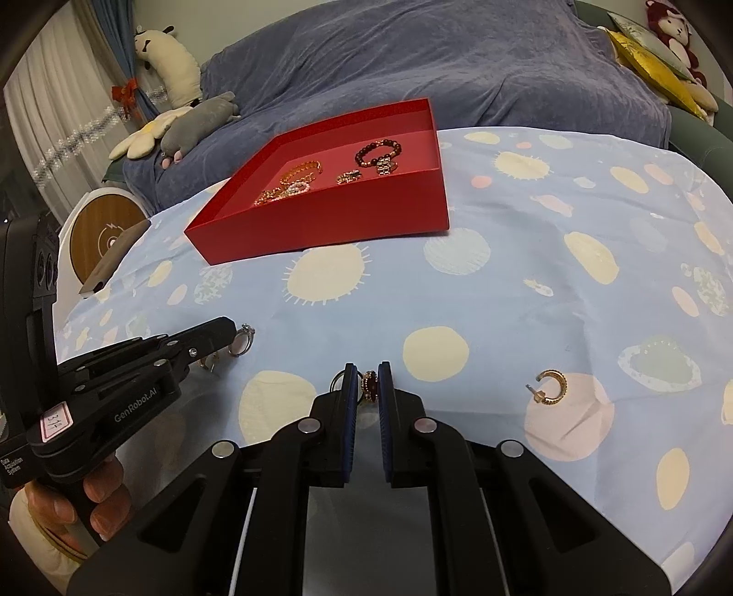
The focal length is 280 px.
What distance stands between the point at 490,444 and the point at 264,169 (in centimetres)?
40.5

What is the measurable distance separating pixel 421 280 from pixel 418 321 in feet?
0.10

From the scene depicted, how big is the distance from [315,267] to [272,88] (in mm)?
1317

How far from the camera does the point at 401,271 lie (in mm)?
189

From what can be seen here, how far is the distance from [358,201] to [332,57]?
1156 millimetres

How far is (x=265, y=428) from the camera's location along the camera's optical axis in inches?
5.47

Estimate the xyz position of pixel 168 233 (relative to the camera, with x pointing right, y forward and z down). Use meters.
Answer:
(-0.337, 0.387, -0.110)

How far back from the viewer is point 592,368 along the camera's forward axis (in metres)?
0.11

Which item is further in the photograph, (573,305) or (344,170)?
(344,170)

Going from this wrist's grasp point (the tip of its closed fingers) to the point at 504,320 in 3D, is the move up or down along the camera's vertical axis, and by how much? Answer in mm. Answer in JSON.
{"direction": "up", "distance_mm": 24}

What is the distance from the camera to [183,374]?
11.8cm

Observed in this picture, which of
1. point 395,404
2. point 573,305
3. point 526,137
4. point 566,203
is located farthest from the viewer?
point 526,137

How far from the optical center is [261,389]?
0.16m

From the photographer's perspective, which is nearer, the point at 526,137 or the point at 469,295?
the point at 469,295

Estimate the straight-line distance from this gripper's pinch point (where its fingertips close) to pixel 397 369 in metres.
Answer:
0.02

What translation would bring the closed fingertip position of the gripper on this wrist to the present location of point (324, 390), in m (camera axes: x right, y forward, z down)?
(-0.024, 0.017, 0.014)

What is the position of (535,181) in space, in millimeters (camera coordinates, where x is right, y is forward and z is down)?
(162, 218, -111)

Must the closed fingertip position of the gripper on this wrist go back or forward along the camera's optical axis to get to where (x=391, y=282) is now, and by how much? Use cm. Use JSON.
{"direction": "forward", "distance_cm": 5.6}

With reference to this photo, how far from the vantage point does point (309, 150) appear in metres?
0.39

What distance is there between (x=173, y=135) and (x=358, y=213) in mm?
1277

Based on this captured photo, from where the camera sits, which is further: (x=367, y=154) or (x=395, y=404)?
(x=367, y=154)

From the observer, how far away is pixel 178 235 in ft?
1.19

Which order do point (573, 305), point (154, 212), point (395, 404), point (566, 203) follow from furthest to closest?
1. point (154, 212)
2. point (566, 203)
3. point (573, 305)
4. point (395, 404)

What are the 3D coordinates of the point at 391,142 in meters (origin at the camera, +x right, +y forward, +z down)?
(0.032, 0.326, -0.201)

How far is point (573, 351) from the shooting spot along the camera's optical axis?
0.12 meters

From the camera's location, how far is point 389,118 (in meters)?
0.34

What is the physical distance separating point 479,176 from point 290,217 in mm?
174
